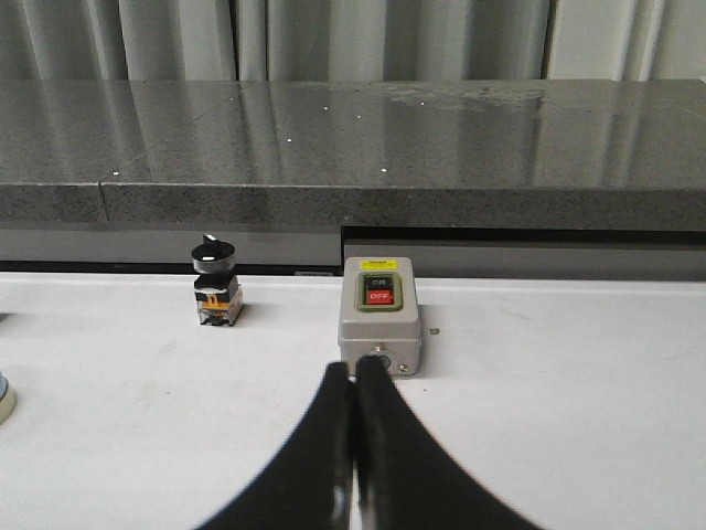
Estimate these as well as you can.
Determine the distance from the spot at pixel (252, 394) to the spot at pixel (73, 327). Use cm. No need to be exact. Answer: 19 cm.
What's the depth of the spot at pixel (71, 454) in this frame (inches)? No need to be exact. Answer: 13 in.
